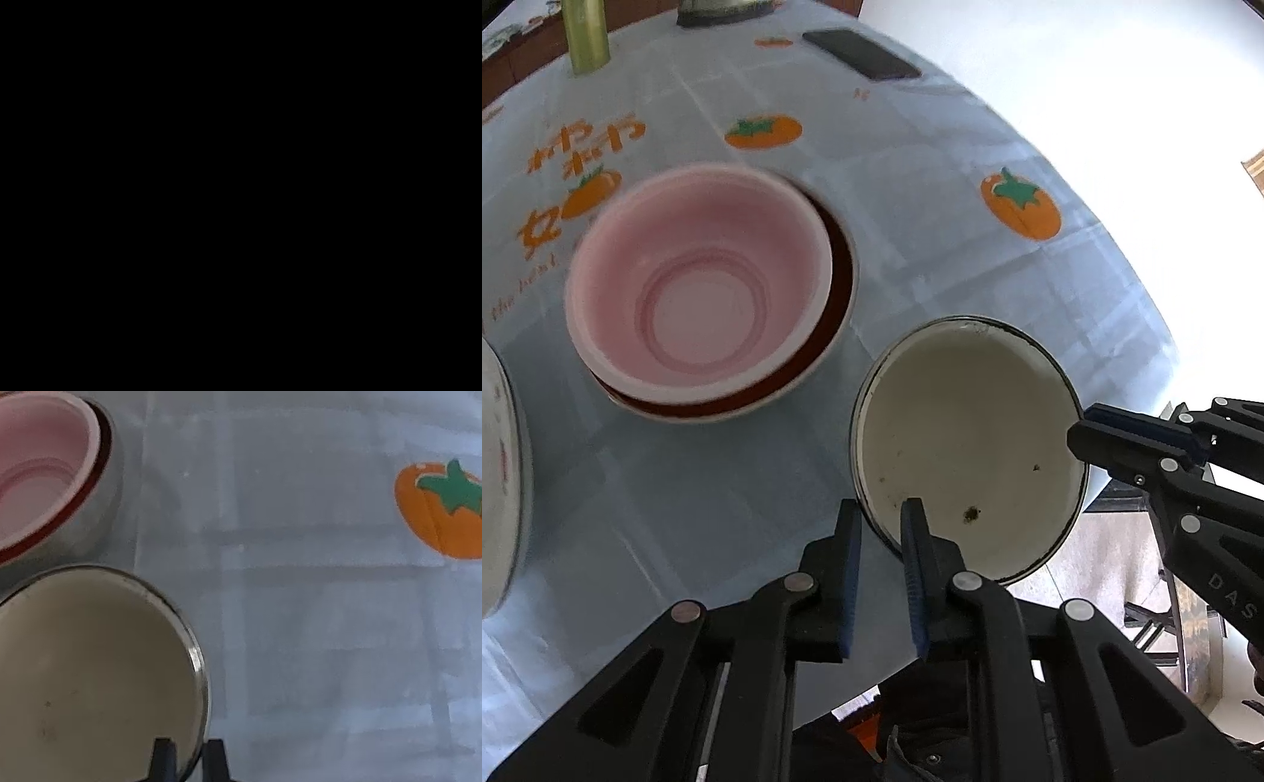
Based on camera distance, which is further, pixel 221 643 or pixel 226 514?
pixel 226 514

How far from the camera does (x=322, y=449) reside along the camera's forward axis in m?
0.262

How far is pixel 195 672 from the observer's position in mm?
132

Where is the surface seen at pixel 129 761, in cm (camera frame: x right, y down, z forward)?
(-4.6, 7.3, 15.5)

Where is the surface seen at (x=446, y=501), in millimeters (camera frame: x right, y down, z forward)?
(138, -61, 243)

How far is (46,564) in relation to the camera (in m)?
0.175

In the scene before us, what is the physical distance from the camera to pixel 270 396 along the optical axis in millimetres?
290

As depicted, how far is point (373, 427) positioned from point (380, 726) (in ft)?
0.682

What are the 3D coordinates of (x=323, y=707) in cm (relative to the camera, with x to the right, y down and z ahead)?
(4.1, 5.7, 18.8)

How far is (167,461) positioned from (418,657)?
19.5 centimetres

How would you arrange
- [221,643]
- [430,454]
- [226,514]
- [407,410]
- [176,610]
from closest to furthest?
[176,610], [221,643], [226,514], [430,454], [407,410]

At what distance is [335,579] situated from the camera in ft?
0.718

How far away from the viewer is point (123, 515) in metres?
0.242

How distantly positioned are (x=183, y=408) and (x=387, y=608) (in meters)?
0.203

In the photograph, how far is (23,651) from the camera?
0.525 ft

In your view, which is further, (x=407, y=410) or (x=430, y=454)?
(x=407, y=410)

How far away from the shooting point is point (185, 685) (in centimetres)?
14.3

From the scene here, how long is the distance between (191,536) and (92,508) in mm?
69

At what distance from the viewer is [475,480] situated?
0.253 metres

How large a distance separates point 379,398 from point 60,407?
0.234m

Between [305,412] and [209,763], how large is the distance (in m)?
0.258

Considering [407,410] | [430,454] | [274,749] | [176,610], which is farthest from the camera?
[407,410]
